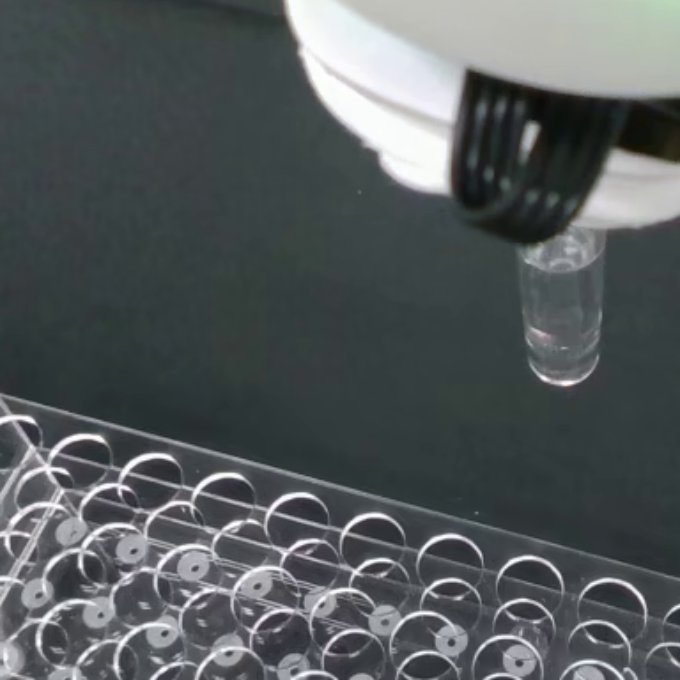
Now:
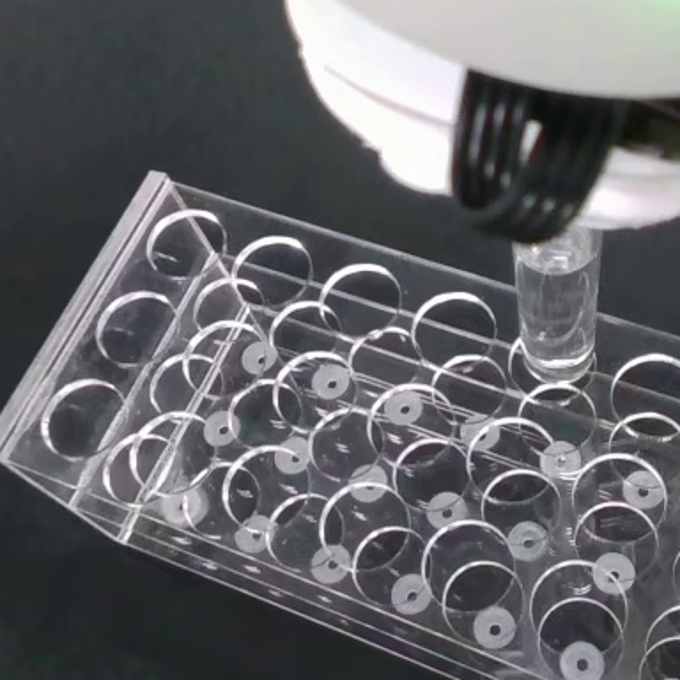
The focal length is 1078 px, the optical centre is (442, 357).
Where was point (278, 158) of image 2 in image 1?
[90, 365]
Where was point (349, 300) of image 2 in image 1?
[145, 480]
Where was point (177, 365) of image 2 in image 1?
[0, 540]
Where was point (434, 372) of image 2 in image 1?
[218, 535]
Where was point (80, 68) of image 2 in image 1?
out of view
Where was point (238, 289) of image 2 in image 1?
[52, 475]
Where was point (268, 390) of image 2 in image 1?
[75, 557]
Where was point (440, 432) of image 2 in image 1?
[222, 584]
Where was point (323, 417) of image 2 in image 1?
[124, 577]
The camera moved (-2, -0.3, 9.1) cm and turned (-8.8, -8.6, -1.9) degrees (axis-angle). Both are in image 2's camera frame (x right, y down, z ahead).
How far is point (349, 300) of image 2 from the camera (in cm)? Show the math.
Same point in image 1: (145, 480)
Lens distortion: small
Without the rotation = (145, 480) rotated by (8.8, 8.6, 1.9) degrees = (314, 306)
Parallax in x = 314 − 349 = -35 px
Pixels from centre = 314 − 442 = -128 px
Depth = (focal length × move right − pixels from centre × move ahead) / parallax = (1078 × (-2) − (-128) × 9.1) / (-35) = (-2156 − (-1164.8)) / (-35) = -991.2 / (-35) = 28.3 cm
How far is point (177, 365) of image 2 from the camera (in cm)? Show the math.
Same point in image 1: (0, 540)
Lens distortion: small
Without the rotation = (0, 540) rotated by (8.8, 8.6, 1.9) degrees = (181, 357)
Parallax in y = 357 − 365 = -8 px, too small to triangulate
Depth ≈ 29.9 cm
